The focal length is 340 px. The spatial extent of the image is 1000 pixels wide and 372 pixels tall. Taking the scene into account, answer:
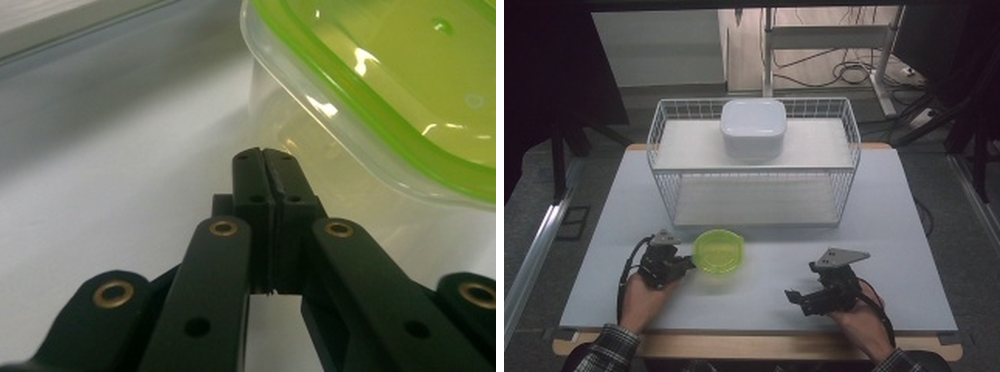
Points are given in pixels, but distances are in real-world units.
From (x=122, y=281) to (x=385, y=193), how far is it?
0.339 feet

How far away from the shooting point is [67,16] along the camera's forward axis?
0.125 metres

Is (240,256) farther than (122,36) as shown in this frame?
No

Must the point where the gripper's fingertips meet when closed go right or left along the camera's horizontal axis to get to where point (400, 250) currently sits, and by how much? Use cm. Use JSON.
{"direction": "right", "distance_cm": 5.1}

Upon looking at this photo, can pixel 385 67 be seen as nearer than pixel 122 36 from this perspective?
No

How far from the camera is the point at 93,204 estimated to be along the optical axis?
0.111m

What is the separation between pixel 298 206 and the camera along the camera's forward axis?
8.3 cm

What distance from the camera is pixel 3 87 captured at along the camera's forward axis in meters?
0.121

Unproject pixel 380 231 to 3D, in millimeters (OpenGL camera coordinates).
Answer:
(48, -17, -123)

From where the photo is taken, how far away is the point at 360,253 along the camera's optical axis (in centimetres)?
6.8

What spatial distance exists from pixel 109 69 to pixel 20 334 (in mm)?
99

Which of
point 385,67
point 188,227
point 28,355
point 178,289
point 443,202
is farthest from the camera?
point 385,67

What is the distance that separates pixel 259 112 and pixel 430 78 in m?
0.105

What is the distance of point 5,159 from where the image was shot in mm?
111

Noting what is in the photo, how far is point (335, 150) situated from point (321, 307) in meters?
0.075

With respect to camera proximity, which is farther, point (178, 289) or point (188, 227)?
point (188, 227)

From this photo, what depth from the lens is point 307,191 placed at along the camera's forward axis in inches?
3.50

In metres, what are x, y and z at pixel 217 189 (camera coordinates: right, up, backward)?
(-0.011, -0.001, -0.123)

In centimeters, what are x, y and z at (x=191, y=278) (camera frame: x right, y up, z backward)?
(-1.0, -1.7, -6.1)

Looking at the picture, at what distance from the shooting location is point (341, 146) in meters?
0.136

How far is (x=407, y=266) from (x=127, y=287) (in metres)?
0.106

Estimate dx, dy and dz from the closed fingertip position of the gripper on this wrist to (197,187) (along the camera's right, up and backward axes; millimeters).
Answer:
(-25, 2, -10)

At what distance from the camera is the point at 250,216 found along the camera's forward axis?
0.084 metres

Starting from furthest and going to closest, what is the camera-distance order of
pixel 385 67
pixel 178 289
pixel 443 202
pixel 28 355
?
pixel 385 67 → pixel 443 202 → pixel 28 355 → pixel 178 289

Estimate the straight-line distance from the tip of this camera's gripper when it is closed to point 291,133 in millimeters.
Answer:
34

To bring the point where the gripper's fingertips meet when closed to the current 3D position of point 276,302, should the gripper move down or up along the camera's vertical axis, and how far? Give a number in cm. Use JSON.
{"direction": "down", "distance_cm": 3.6}

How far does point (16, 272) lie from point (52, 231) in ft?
0.049
